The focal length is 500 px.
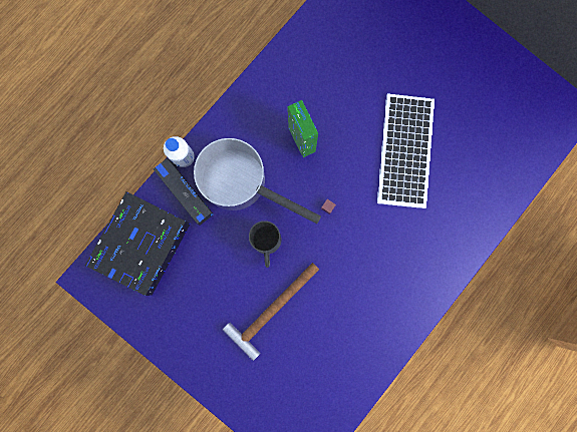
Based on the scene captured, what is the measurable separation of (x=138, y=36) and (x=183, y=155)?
3.585 ft

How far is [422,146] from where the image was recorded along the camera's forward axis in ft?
4.367

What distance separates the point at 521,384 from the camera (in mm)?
1919

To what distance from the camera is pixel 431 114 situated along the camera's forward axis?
1.345 meters

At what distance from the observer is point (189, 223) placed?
4.313ft

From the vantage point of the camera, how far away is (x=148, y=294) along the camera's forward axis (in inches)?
49.87

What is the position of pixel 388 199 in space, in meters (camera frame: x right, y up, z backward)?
(0.266, 0.043, -1.317)

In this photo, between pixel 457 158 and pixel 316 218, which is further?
pixel 457 158

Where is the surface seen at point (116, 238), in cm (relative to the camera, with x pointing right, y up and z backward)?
(-41.9, -5.5, -126.9)

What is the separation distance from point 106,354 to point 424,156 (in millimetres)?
1410

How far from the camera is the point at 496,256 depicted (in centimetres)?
198.4

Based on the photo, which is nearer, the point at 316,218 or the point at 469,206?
the point at 316,218

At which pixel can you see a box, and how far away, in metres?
(137, 245), 1.266 metres

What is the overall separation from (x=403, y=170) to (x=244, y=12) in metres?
1.186

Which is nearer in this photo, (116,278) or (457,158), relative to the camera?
(116,278)

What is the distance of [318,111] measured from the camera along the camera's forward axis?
53.73 inches

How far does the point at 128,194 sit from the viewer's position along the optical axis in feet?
4.206

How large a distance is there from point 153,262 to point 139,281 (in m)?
0.055

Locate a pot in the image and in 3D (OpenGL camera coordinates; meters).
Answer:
(237, 177), at (-0.133, 0.100, -1.341)

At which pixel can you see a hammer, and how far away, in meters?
(268, 314), 1.274 meters
